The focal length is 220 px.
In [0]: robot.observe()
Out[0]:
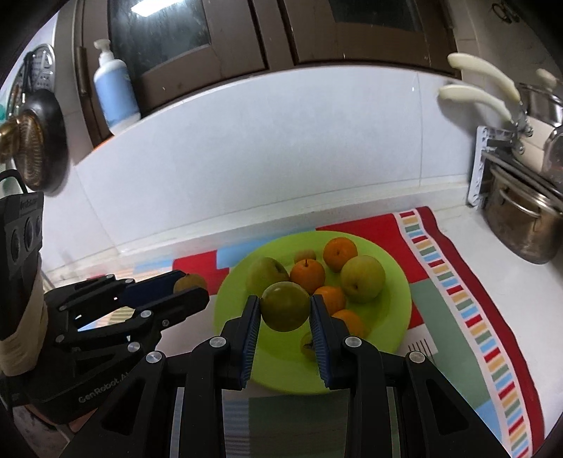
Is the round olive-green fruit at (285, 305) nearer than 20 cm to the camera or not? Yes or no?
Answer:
Yes
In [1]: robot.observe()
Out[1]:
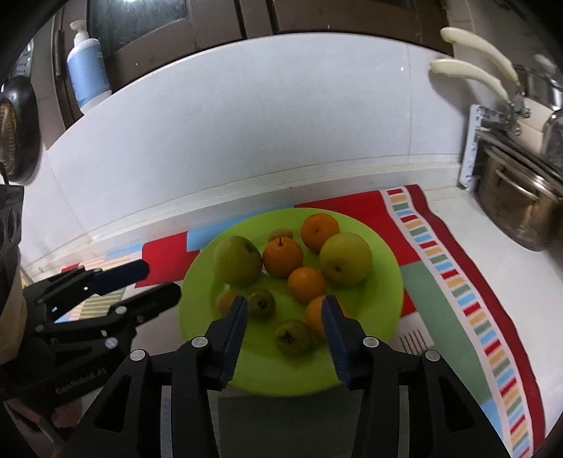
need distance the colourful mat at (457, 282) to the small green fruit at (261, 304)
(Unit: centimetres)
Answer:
20.9 cm
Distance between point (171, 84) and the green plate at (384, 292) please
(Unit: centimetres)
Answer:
32.5 cm
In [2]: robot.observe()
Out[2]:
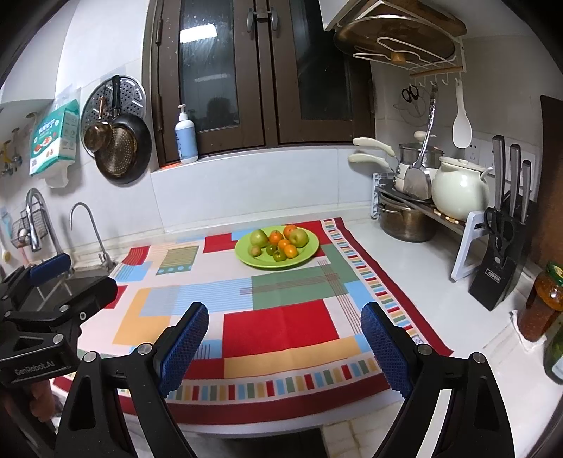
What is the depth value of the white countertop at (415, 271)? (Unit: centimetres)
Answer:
44.5 cm
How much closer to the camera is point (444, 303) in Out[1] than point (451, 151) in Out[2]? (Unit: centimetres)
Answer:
31.0 cm
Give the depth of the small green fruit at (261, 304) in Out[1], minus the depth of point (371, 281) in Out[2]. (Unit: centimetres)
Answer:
-25.1 cm
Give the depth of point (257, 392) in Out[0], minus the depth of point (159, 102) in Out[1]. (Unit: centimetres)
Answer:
-2.6 cm
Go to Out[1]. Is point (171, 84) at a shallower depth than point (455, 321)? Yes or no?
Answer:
No
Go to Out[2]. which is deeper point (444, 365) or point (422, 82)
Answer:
Point (422, 82)
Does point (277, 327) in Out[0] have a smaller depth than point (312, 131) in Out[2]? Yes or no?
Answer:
Yes
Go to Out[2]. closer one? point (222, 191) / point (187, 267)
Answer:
Point (187, 267)
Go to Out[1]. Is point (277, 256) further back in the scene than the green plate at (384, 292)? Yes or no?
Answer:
Yes
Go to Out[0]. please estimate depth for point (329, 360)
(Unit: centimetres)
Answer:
7.1 cm
